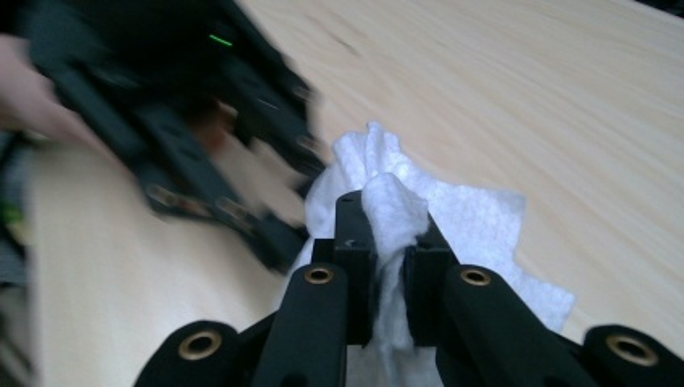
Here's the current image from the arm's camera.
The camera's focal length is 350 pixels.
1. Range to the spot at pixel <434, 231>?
Approximately 8.3 centimeters.
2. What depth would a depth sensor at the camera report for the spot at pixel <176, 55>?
Approximately 12.9 centimeters.
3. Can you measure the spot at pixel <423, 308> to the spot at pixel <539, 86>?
Approximately 28.4 centimeters.
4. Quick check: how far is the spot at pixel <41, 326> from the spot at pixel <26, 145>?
Approximately 14.5 centimeters.
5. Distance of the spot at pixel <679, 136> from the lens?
Approximately 25.2 centimeters.
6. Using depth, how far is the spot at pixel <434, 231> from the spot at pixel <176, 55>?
Approximately 11.2 centimeters.
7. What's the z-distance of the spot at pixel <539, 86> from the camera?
Approximately 29.0 centimeters.
